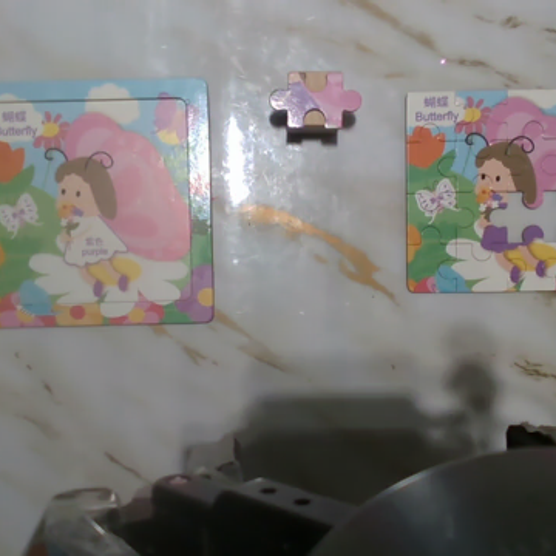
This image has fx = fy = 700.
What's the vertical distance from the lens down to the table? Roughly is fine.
43 centimeters.
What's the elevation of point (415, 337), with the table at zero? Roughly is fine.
0 centimeters.
